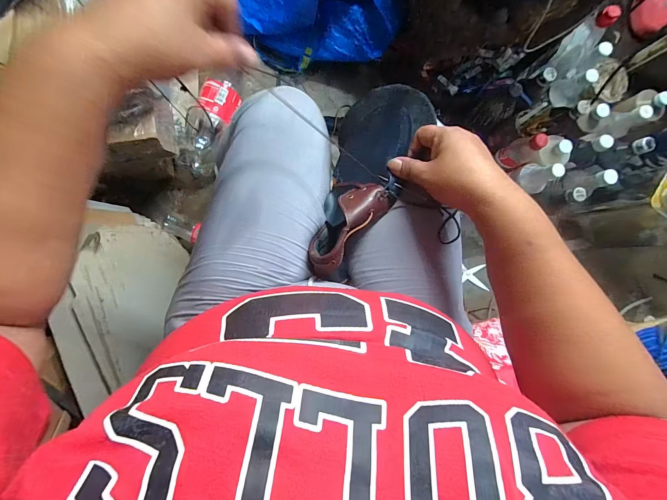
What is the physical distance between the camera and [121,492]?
0.416ft

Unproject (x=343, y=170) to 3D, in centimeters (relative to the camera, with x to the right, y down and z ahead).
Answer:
(1.3, -10.3, 40.0)

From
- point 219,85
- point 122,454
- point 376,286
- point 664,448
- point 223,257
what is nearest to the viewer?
point 122,454

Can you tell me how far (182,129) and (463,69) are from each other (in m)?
0.684

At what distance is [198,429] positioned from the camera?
0.142 m

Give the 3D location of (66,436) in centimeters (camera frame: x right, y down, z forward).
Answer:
(-11.7, 8.2, 13.6)

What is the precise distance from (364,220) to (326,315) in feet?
0.433

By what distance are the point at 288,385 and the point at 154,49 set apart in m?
0.226

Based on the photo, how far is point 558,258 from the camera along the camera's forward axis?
0.796 ft

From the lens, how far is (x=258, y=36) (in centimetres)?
72.4

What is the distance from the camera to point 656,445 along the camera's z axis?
190mm

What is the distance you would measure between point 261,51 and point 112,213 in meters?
0.504

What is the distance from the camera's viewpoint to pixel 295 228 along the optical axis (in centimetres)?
34.3

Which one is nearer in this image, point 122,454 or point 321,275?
point 122,454

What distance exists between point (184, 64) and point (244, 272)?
187 mm

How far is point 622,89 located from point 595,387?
891 millimetres

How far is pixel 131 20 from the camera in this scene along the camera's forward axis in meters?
0.189

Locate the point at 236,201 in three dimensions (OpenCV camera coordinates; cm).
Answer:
(-10.1, -5.1, 32.1)

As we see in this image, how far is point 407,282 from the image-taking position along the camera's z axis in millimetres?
343

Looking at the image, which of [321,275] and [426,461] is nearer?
[426,461]

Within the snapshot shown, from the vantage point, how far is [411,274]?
1.124ft

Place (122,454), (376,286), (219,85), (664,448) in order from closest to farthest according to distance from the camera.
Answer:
(122,454) → (664,448) → (376,286) → (219,85)

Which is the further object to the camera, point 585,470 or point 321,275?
point 321,275
